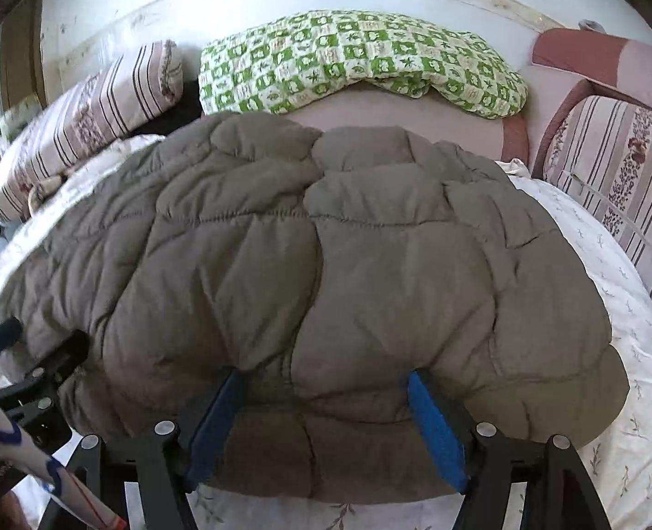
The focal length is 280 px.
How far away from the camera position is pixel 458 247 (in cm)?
13.4

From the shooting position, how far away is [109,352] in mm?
94

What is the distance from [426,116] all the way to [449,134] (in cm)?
6.2

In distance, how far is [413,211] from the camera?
15.3 centimetres

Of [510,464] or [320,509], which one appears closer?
[510,464]

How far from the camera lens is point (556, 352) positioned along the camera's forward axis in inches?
3.85

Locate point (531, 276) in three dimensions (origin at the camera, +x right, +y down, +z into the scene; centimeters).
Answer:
(11.5, 0.3, 12.8)

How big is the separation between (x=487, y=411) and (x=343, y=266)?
0.091 metres

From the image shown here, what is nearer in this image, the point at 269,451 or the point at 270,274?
the point at 269,451

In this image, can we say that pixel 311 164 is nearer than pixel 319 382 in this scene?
No

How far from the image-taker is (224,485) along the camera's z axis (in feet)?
0.281

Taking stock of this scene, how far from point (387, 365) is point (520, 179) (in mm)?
597

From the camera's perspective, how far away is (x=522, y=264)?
0.442ft

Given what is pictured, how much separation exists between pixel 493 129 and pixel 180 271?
26.66 inches

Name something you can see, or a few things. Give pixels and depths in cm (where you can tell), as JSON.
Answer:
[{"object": "brown quilted padded jacket", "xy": [310, 265], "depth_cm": 12.6}, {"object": "white floral sheet", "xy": [618, 311]}]

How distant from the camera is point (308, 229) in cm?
14.0

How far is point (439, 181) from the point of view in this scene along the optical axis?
19.3cm

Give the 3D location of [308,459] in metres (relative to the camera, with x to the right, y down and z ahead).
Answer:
(-0.007, 0.073, 0.089)
